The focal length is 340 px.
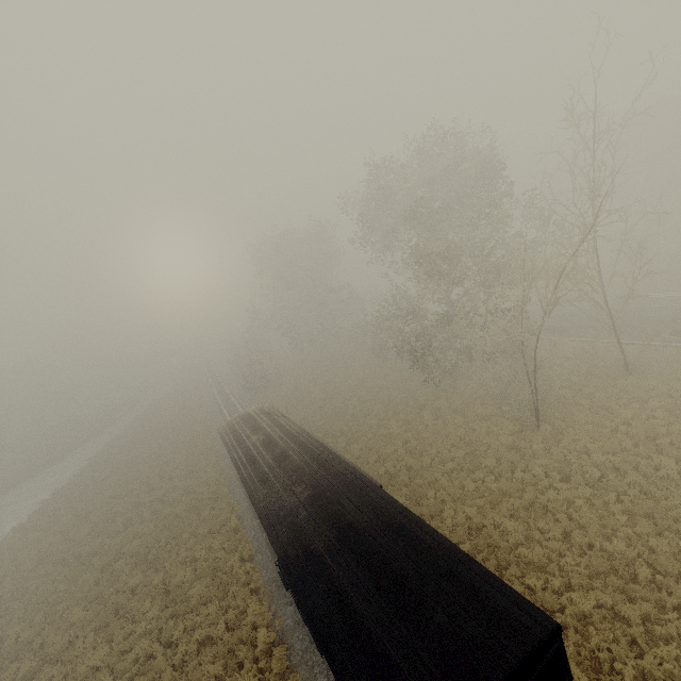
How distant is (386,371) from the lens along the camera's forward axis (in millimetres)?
34938

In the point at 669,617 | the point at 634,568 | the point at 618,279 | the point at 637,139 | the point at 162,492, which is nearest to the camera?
the point at 669,617

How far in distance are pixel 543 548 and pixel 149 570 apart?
19437 mm

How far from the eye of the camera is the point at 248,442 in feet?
54.9

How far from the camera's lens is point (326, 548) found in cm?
869

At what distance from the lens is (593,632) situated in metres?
9.66

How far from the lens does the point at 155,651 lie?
45.6 feet

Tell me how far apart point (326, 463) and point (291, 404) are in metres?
23.1

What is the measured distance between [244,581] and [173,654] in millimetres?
3378

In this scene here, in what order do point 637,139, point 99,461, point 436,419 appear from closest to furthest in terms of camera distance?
point 436,419
point 99,461
point 637,139

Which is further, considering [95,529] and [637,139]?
[637,139]

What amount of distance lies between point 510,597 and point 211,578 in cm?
1549

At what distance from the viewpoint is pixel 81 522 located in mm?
27281

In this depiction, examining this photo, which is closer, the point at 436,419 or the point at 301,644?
the point at 301,644

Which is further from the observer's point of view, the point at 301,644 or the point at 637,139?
the point at 637,139

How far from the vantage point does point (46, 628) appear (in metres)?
17.1

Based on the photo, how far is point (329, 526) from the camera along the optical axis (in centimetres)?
934

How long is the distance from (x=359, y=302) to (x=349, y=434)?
23.3 m

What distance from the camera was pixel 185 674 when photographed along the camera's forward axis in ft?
41.5

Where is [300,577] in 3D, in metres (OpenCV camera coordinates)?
(-0.97, 5.78, 8.31)

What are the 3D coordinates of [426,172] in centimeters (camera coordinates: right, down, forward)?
(619, -1212, 2462)
